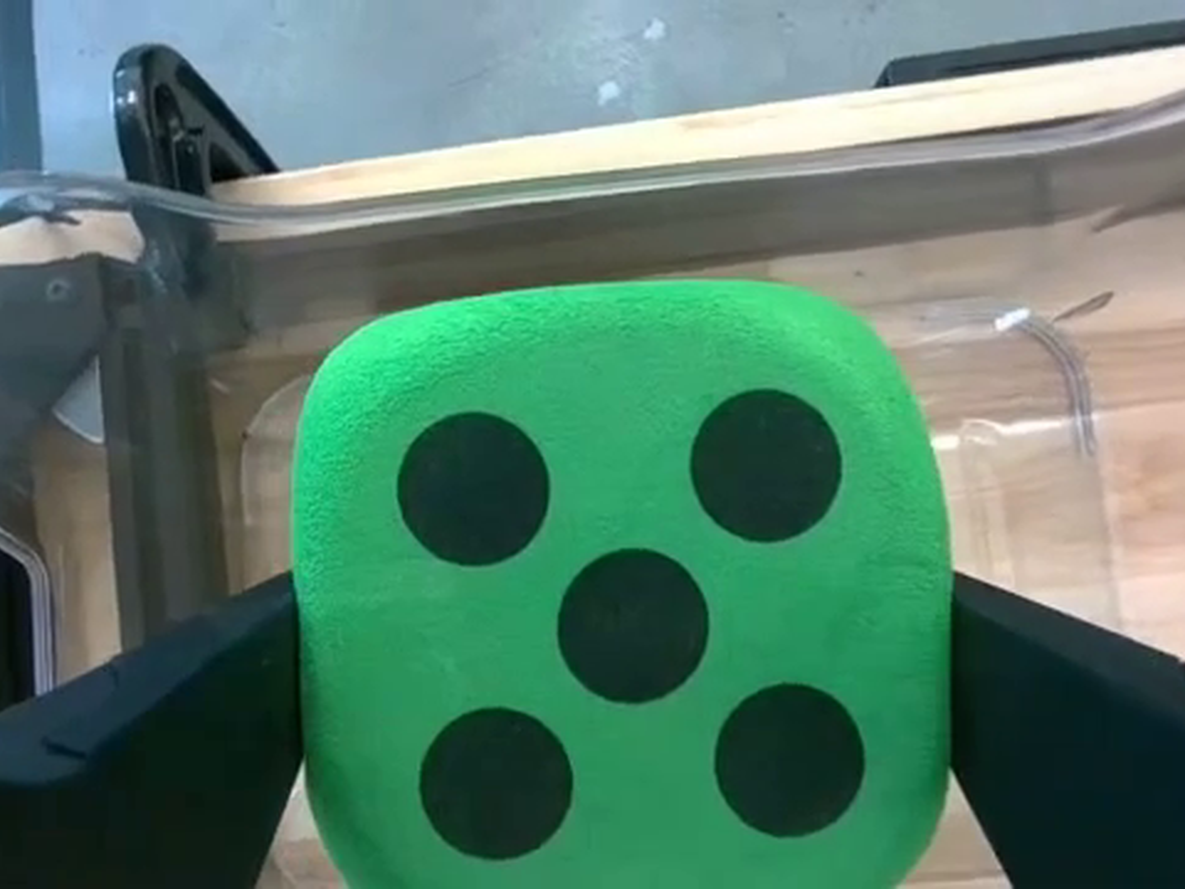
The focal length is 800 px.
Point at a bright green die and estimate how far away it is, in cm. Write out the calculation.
Position in the image: (620, 584)
Endpoints: (297, 585), (949, 585)
Span in pixels = 949 - 297 = 652 px
Physical span ~ 7.1 cm
Distance from the camera = focal length * physical span / span in pixels = 800 * 7.1 / 652 = 8.7 cm
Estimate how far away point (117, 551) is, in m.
0.201
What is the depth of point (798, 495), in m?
0.086
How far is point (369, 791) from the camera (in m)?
0.086
